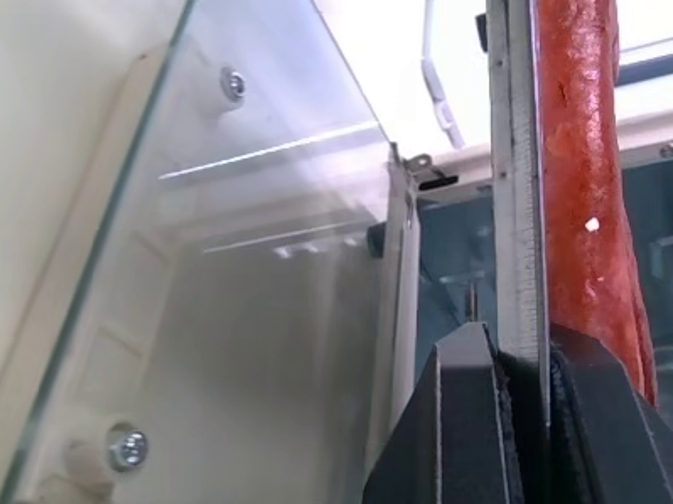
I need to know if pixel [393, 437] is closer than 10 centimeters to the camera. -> yes
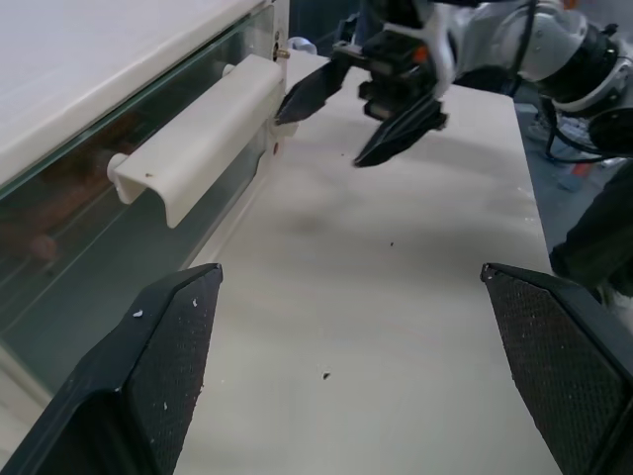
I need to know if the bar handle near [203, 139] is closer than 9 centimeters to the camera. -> no
